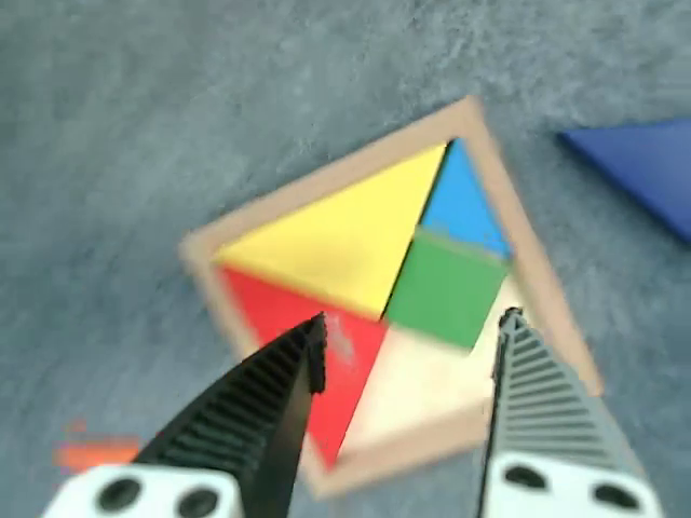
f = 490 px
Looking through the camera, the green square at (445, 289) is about 17.7 cm away.
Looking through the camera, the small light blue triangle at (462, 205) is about 17.3 cm away.
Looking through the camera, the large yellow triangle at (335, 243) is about 17.8 cm away.
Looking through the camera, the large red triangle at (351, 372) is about 18.6 cm away.
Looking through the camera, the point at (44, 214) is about 19.8 cm away.
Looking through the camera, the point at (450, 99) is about 17.6 cm away.
